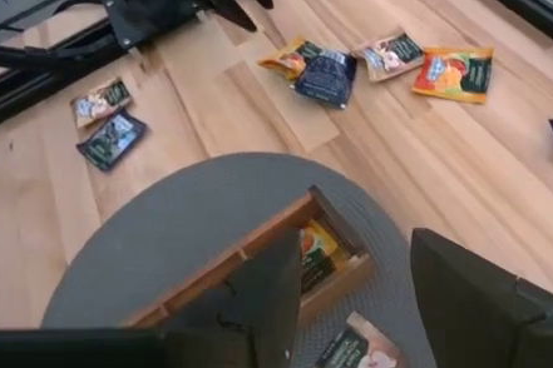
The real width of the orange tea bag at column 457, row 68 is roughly 7 cm.
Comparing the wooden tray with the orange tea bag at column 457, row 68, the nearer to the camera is the wooden tray.
